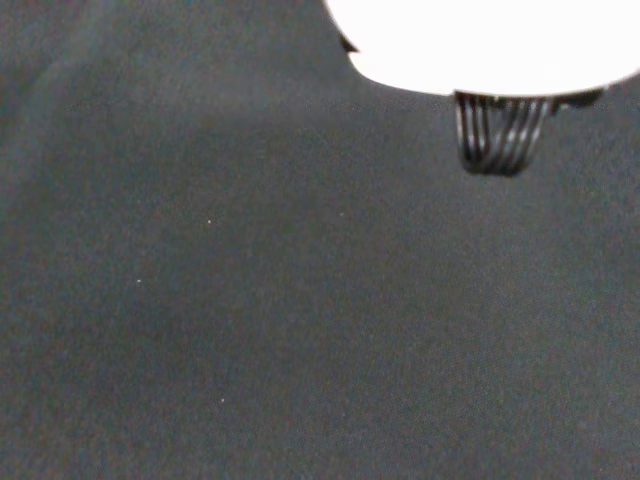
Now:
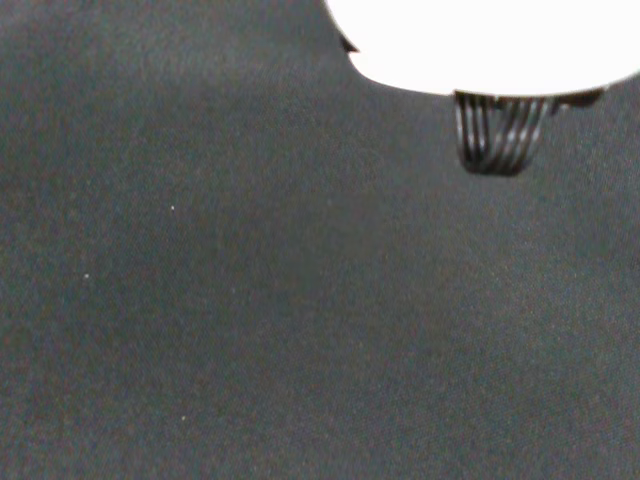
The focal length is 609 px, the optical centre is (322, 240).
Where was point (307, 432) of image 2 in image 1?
[327, 410]
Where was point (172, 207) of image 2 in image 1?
[209, 221]
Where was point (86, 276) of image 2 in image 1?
[138, 281]
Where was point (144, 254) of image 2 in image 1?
[186, 262]
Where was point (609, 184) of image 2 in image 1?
[587, 194]
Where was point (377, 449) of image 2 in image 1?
[386, 424]
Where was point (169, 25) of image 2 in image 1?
[202, 65]
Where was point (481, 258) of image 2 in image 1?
[475, 260]
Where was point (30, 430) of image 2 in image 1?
[95, 410]
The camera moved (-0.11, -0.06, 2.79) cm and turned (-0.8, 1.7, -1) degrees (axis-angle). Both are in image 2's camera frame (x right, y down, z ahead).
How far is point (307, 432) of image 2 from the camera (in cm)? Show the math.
Match in image 1: (327, 410)
Lens distortion: small
Corrected for the turn = (327, 410) rotated by (0.8, -1.7, 1) degrees = (306, 401)
Shift in y = 401 − 432 = -31 px
Pixels from centre = 401 − 240 = 161 px
Depth = (focal length × move down − pixels from centre × move ahead) / shift = (609 × (-0.06) − 161 × 2.79) / (-31) = (-36.54 − 449.19) / (-31) = -485.73 / (-31) = 15.7 cm
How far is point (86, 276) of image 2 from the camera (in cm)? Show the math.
Match in image 1: (138, 281)
Lens distortion: small
Corrected for the turn = (138, 281) rotated by (0.8, -1.7, 1) degrees = (118, 269)
Shift in x = 118 − 86 = 32 px
Pixels from centre = 118 − 322 = -204 px
Depth = (focal length × move right − pixels from centre × move ahead) / shift = (609 × (-0.11) − (-204) × 2.79) / 32 = (-66.99 − (-569.16)) / 32 = 502.17 / 32 = 15.7 cm
